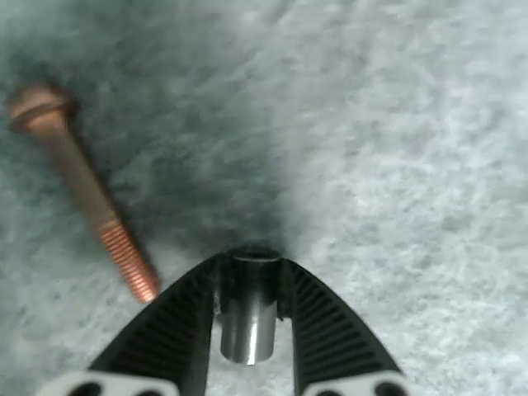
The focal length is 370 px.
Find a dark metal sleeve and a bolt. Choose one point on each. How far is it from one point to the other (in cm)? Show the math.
Dark metal sleeve: at (248, 322), depth ~ 10.9 cm
Bolt: at (82, 194), depth ~ 11.4 cm
Gap across the image ~ 6.3 cm
Depth gap = 11.4 - 10.9 = 0.5 cm
Total distance = sqrt(gap across the image**2 + depth gap**2) = sqrt(6.3**2 + 0.5**2) = 6.3 cm
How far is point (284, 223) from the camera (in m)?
0.122
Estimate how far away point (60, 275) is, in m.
0.122
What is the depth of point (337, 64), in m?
0.114
